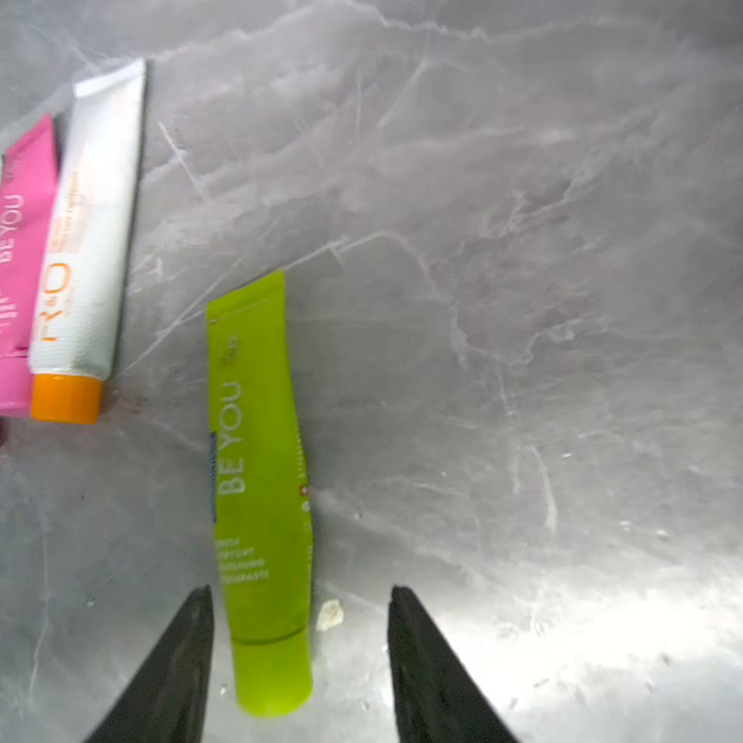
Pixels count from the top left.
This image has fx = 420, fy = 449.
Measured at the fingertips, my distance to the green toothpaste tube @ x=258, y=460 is 6.3 centimetres.
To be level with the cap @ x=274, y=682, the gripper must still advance 2.1 centimetres.
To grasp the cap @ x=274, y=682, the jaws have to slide left.
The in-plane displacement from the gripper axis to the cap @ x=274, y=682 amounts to 1.3 centimetres left and 6.8 centimetres down.
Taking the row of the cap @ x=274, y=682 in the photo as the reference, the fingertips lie above it.
